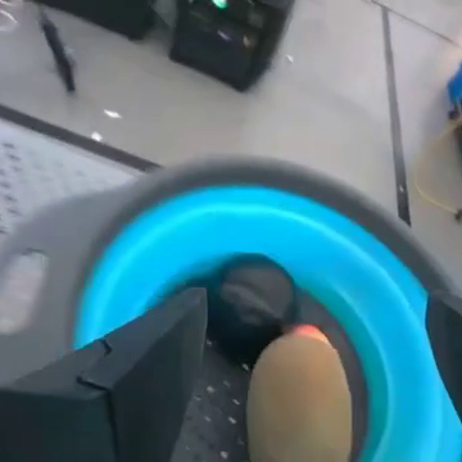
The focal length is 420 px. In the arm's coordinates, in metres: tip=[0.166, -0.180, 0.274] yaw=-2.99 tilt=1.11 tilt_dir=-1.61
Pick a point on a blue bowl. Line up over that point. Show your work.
Blue bowl: at (263, 244)
Where the gripper would land: (208, 442)
Error right in the image ≈ 0.011 m
Error up in the image ≈ 0.100 m
Image right, in the arm's axes = (cos(yaw), sin(yaw)) = (cos(-2.99), sin(-2.99)) = (-0.989, -0.151)
Image up, in the arm's axes = (-sin(yaw), cos(yaw)) = (0.151, -0.989)
Move = error right · image right + error up · image up = 0.011 · (-0.989, -0.151) + 0.100 · (0.151, -0.989) = (0.004, -0.101) m
New position = tip + move = (0.166, -0.180) + (0.004, -0.101) = (0.170, -0.281) m
Length of the move = √(0.004² + (-0.101)²) = 0.101 m
Already lined up (within 0.02 m)? 0.101 ≥ 0.02, so no
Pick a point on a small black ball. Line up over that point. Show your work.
Small black ball: at (253, 295)
Where the gripper would land: (208, 442)
Error right in the image ≈ 0.009 m
Error up in the image ≈ 0.067 m
Image right, in the arm's axes = (cos(yaw), sin(yaw)) = (cos(-2.99), sin(-2.99)) = (-0.989, -0.151)
Image up, in the arm's axes = (-sin(yaw), cos(yaw)) = (0.151, -0.989)
Move = error right · image right + error up · image up = 0.009 · (-0.989, -0.151) + 0.067 · (0.151, -0.989) = (0.001, -0.068) m
New position = tip + move = (0.166, -0.180) + (0.001, -0.068) = (0.167, -0.248) m
Length of the move = √(0.001² + (-0.068)²) = 0.068 m
Already lined up (within 0.02 m)? 0.068 ≥ 0.02, so no
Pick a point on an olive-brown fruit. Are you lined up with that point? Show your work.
Olive-brown fruit: at (298, 377)
Where the gripper would land: (208, 442)
Error right in the image ≈ 0.032 m
Error up in the image ≈ 0.021 m
Image right, in the arm's axes = (cos(yaw), sin(yaw)) = (cos(-2.99), sin(-2.99)) = (-0.989, -0.151)
Image up, in the arm's axes = (-sin(yaw), cos(yaw)) = (0.151, -0.989)
Move = error right · image right + error up · image up = 0.032 · (-0.989, -0.151) + 0.021 · (0.151, -0.989) = (-0.028, -0.026) m
New position = tip + move = (0.166, -0.180) + (-0.028, -0.026) = (0.138, -0.206) m
Length of the move = √((-0.028)² + (-0.026)²) = 0.038 m
Lined up (within 0.02 m)? 0.038 ≥ 0.02, so no
